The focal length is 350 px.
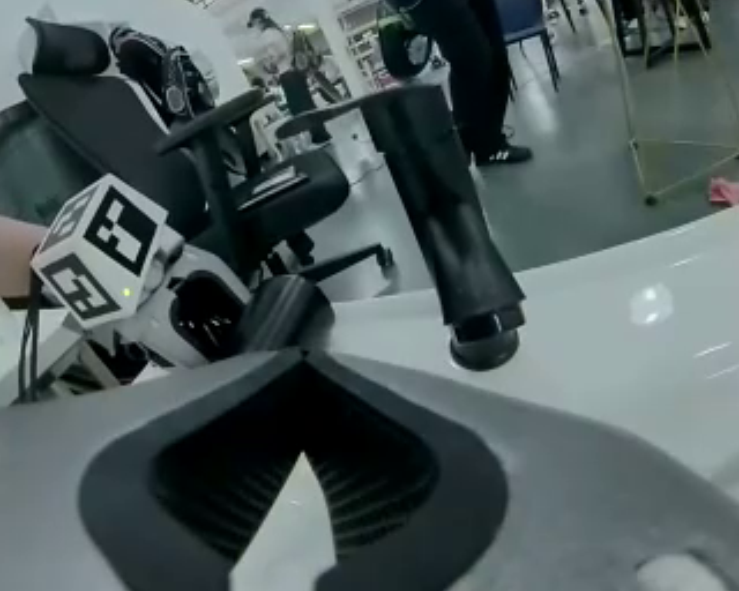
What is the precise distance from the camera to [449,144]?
0.16 metres

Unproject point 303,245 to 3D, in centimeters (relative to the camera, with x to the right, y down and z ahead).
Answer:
(-19.5, -14.3, 102.6)

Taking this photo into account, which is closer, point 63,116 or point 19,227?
point 19,227

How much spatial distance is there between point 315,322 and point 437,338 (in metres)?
0.10

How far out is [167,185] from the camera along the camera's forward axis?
78.5cm

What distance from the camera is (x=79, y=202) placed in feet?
0.64

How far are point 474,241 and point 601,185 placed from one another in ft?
4.10

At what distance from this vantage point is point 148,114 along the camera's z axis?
88.7cm

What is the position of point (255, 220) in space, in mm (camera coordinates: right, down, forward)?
(-245, -154, 711)

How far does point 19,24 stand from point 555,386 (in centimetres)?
308.3

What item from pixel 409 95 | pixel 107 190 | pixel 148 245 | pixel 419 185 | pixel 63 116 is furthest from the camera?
pixel 63 116

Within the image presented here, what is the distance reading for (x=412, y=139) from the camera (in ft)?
0.50

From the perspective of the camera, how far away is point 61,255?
17.2 centimetres

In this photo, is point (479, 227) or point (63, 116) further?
point (63, 116)

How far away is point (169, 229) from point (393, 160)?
193mm

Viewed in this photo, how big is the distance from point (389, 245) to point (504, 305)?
4.222ft

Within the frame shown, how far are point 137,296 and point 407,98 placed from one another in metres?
0.21

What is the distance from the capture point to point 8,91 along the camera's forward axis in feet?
3.87

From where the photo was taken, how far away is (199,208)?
943 mm

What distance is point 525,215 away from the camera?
1157mm

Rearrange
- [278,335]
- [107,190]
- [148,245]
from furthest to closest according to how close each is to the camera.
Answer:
[278,335]
[148,245]
[107,190]

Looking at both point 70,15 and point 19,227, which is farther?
point 70,15

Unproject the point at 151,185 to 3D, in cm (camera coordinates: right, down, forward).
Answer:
(-52.8, -24.1, 71.1)
